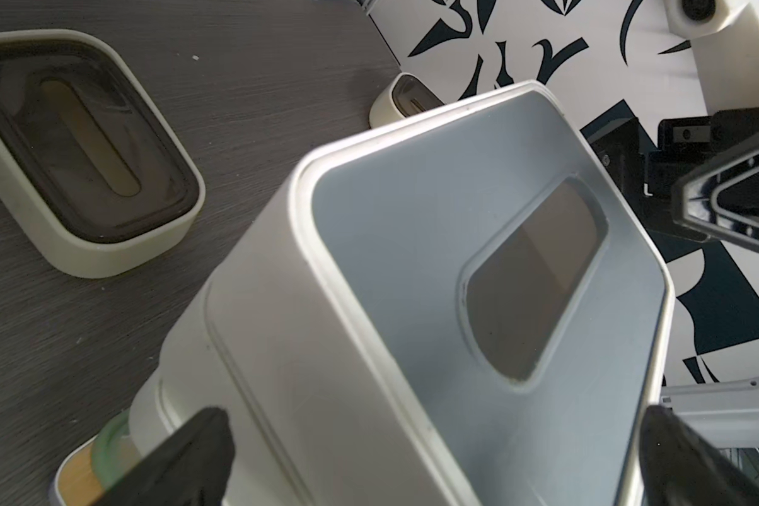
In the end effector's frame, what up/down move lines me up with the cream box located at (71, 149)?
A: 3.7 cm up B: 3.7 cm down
B: 3.7 cm down
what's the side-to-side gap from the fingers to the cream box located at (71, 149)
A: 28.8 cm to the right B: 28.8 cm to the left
B: 28.8 cm to the left
